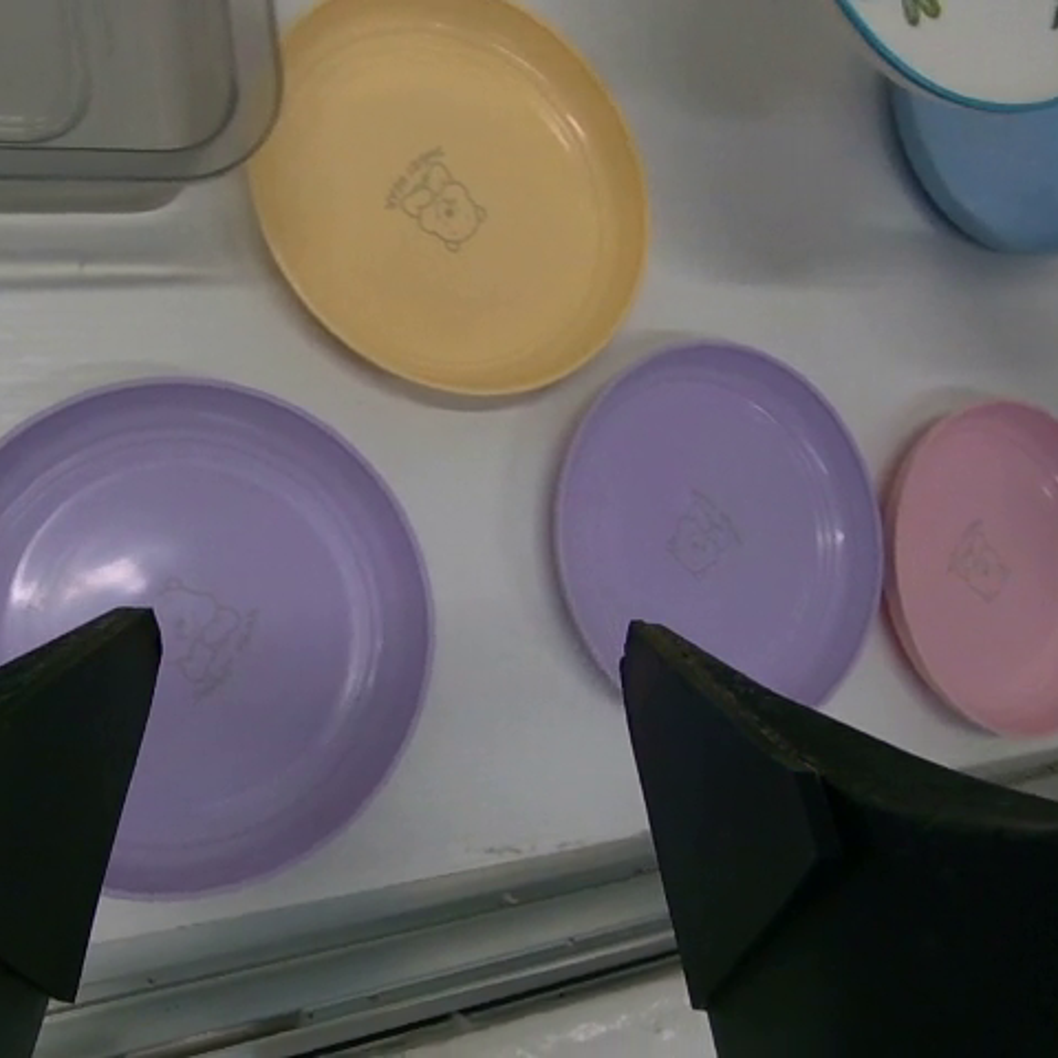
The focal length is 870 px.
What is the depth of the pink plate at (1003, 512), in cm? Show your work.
Physical span ≈ 20.0 cm
Edge pixels: (1006, 402), (1006, 732)
Span in the image = 732 − 402 = 330 px
Distance from the camera = focal length × physical span ÷ span in the image = 870 × 20.0 ÷ 330 = 52.7 cm
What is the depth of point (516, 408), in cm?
41.7
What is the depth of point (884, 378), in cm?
50.6
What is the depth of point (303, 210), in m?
0.384
